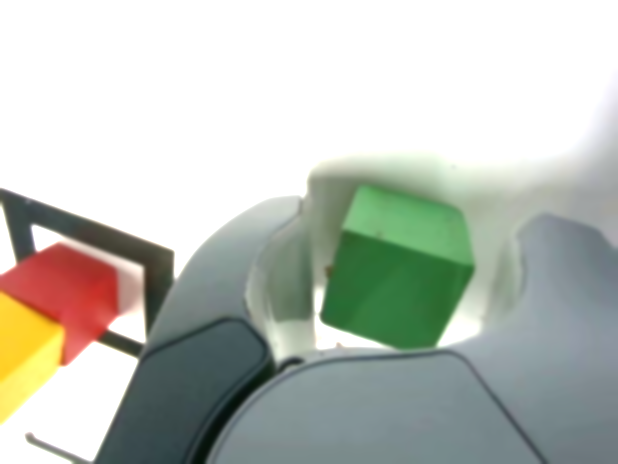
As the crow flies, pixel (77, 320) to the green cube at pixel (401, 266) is 164 mm.
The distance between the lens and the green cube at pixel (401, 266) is 113 mm.
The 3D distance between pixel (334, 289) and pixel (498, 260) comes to 70 mm.
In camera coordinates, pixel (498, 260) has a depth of 146 mm.
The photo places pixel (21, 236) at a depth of 215 mm.
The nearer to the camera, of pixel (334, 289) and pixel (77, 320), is pixel (334, 289).
